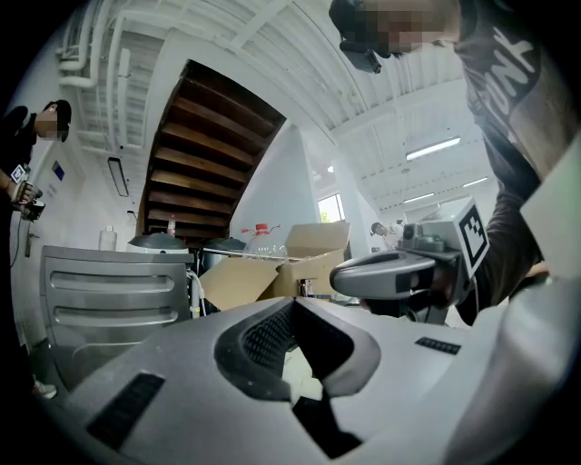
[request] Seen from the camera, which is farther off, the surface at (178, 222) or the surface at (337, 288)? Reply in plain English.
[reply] The surface at (178, 222) is further.
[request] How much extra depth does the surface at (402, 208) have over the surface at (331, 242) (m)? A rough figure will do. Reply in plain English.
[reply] 3.2 m more distance.
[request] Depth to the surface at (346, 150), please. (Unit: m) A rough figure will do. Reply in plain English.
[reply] 2.1 m, roughly.
